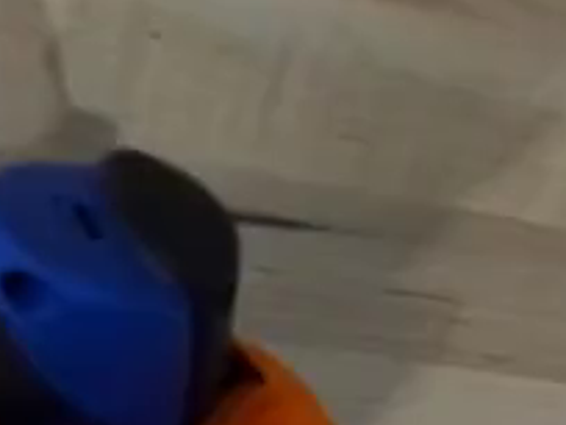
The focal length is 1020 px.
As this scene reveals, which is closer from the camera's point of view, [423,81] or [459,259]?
[423,81]

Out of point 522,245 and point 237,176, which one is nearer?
point 237,176

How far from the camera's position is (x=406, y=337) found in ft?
0.934

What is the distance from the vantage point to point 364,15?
0.240m

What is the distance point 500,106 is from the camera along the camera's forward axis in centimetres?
26.1

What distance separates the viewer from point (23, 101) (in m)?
0.226

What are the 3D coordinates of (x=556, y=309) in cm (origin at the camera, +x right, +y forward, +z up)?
(7.2, 29.4, -2.7)

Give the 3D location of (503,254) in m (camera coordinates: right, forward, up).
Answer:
(0.056, 0.282, -0.011)

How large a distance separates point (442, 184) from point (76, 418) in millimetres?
129

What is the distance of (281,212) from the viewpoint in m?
0.258

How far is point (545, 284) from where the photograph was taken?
0.289 metres

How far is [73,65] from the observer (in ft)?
0.741

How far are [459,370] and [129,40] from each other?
0.135 metres

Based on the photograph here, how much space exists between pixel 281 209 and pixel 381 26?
49 mm

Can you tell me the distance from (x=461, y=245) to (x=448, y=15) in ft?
0.204

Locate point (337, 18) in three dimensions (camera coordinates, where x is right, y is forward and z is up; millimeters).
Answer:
(11, 239, 44)

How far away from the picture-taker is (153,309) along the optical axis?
0.541 feet

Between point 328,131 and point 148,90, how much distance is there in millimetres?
46

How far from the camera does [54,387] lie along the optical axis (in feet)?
0.548

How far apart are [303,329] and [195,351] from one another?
0.353 ft

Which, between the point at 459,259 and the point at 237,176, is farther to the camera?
the point at 459,259
